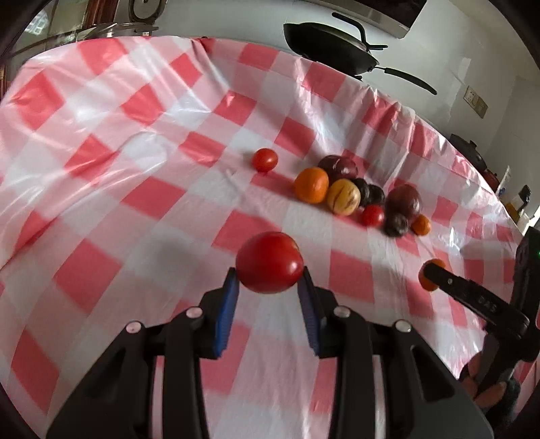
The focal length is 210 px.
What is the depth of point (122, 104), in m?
0.176
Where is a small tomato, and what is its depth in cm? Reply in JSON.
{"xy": [372, 215], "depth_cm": 25.6}
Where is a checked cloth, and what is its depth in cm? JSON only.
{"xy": [135, 189], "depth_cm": 19.3}
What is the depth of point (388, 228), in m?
0.265
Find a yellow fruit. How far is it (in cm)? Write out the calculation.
Location: (343, 197)
Edges: (330, 185), (355, 210)
Apparent size = √((355 − 330)² + (210 − 185)²) = 35 px
True size ≈ 4.3 cm
Distance = focal length × true size / apparent size = 210 × 4.3 / 35 = 25.8 cm
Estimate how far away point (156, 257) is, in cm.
15.1
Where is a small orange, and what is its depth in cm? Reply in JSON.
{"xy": [421, 225], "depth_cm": 28.4}
